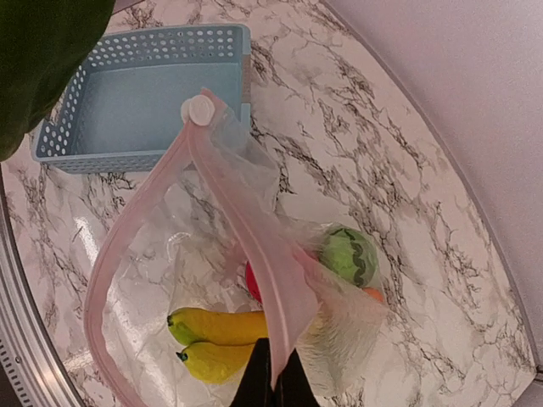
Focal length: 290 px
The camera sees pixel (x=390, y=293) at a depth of 375 mm.
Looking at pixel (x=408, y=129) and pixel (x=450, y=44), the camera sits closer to pixel (x=450, y=44).
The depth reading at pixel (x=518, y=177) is 335 mm.
